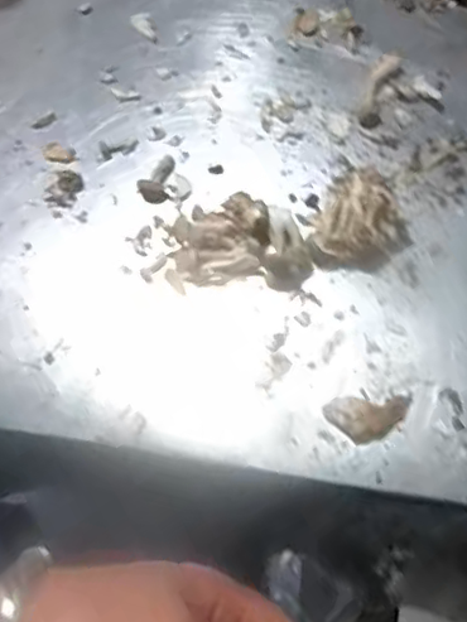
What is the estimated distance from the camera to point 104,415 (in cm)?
66.0

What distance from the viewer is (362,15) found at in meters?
0.752

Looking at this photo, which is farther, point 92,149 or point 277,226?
point 92,149

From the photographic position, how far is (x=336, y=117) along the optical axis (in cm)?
71.3

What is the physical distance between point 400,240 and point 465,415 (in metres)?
0.162

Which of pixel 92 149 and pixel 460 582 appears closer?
pixel 92 149

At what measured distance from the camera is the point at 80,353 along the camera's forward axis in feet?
2.221

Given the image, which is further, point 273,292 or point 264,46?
point 264,46

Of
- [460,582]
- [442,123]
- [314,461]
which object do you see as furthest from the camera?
[460,582]

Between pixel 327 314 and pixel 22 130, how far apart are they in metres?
0.354

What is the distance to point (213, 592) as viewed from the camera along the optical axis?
350 mm

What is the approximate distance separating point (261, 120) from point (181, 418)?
0.951ft

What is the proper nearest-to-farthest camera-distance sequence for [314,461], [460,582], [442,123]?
[314,461] → [442,123] → [460,582]

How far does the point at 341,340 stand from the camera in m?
0.653

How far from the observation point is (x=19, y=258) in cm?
70.8

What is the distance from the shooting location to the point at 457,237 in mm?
672

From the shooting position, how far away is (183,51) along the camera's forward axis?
2.502ft

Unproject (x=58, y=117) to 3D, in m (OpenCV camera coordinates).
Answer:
(-0.173, -0.192, 0.745)

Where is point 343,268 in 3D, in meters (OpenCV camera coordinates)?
(0.099, -0.039, 0.670)

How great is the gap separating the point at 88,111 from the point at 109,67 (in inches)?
2.16

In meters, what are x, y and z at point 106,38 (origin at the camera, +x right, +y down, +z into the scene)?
(-0.133, -0.284, 0.772)

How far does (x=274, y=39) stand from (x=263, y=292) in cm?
27.5

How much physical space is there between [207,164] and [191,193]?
34 mm
